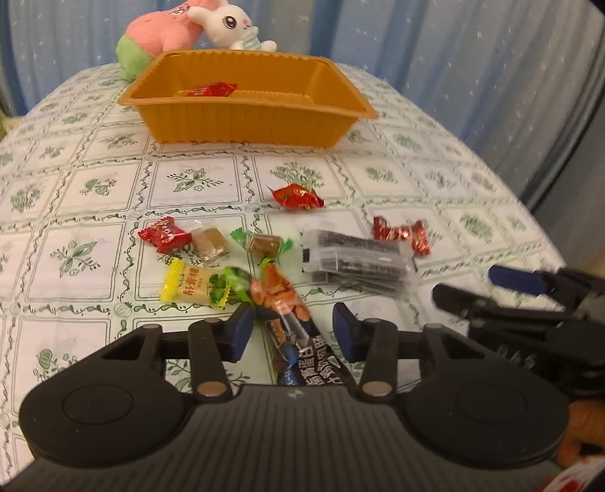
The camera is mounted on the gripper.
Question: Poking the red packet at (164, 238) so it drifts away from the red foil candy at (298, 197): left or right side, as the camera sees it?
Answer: Right.

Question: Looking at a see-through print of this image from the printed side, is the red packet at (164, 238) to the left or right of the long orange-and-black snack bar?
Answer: Left.

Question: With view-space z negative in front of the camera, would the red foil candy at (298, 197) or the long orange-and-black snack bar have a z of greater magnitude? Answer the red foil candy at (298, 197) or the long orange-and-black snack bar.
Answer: The red foil candy.

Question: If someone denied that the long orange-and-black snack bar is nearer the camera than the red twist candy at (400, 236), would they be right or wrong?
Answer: Wrong.

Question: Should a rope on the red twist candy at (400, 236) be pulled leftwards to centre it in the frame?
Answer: Yes.

